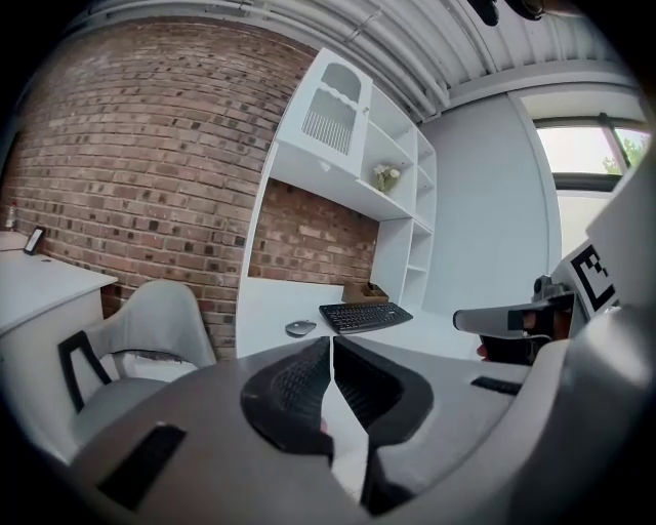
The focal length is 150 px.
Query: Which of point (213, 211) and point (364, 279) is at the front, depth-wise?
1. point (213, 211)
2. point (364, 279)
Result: 1
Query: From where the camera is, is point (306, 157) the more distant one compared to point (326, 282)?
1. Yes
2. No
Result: 2
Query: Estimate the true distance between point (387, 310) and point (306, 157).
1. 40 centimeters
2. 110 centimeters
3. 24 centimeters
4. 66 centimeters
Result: 4
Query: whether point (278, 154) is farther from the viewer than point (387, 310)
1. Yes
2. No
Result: 2
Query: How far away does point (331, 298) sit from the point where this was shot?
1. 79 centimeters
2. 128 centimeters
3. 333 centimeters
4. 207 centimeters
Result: 1
